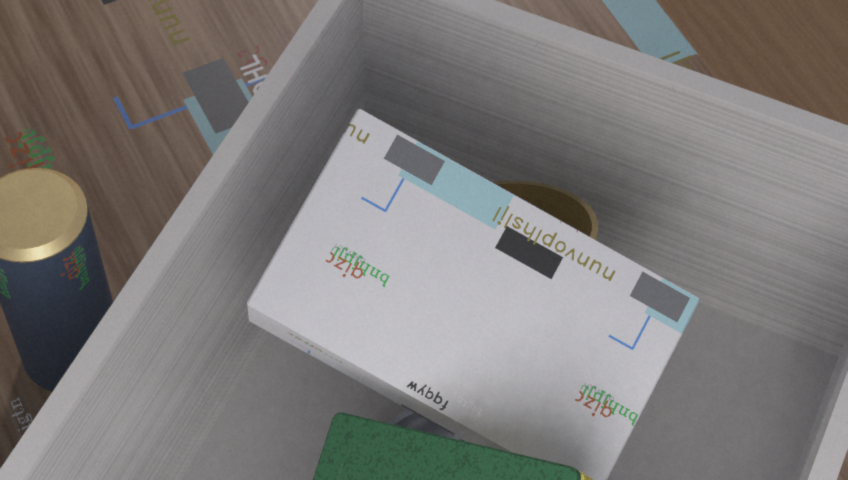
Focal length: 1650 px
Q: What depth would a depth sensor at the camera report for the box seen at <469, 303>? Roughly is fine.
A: 68 cm
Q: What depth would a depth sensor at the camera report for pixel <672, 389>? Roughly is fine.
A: 86 cm
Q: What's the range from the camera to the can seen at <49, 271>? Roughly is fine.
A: 76 cm
